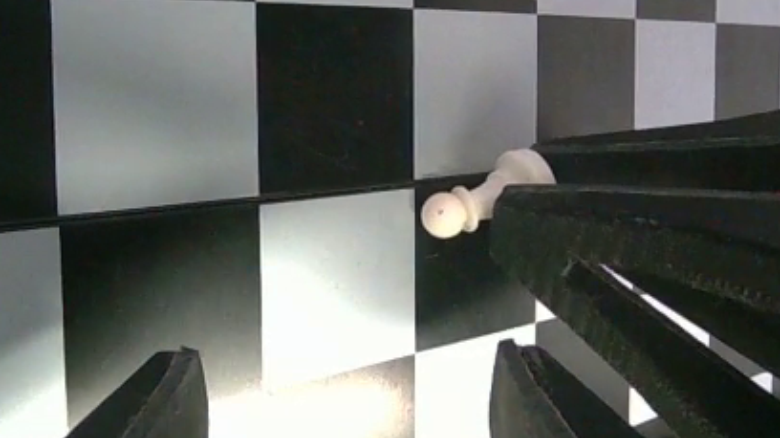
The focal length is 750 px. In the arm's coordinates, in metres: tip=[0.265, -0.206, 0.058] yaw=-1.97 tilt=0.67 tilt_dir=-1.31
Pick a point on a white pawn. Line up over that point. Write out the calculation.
White pawn: pixel (450, 213)
Going straight down, the gripper lands at: (242, 324)
Offset right in the picture ≈ 0.038 m
Offset up in the picture ≈ 0.016 m
Picture right, in the arm's axes = (cos(yaw), sin(yaw)) = (cos(-1.97), sin(-1.97)) = (-0.389, -0.921)
Picture up, in the arm's axes = (-sin(yaw), cos(yaw)) = (0.921, -0.389)
Move = offset right × picture right + offset up × picture up = 0.038 × (-0.389, -0.921) + 0.016 × (0.921, -0.389) = (0.000, -0.041) m
New position = tip + move = (0.265, -0.206) + (0.000, -0.041) = (0.265, -0.247) m
Distance to move = √(0.000² + (-0.041)²) = 0.041 m
Already lined up (within 0.02 m)? 0.041 ≥ 0.02, so no
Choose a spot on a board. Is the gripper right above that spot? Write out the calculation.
Board: pixel (119, 37)
Going straight down, the gripper lands at: (242, 324)
Offset right in the picture ≈ -0.019 m
Offset up in the picture ≈ 0.046 m
Picture right, in the arm's axes = (cos(yaw), sin(yaw)) = (cos(-1.97), sin(-1.97)) = (-0.389, -0.921)
Picture up, in the arm's axes = (-sin(yaw), cos(yaw)) = (0.921, -0.389)
Move = offset right × picture right + offset up × picture up = -0.019 × (-0.389, -0.921) + 0.046 × (0.921, -0.389) = (0.050, 0.000) m
New position = tip + move = (0.265, -0.206) + (0.050, 0.000) = (0.315, -0.206) m
Distance to move = √(0.050² + 0.000²) = 0.050 m
Lined up (within 0.02 m)? 0.050 ≥ 0.02, so no
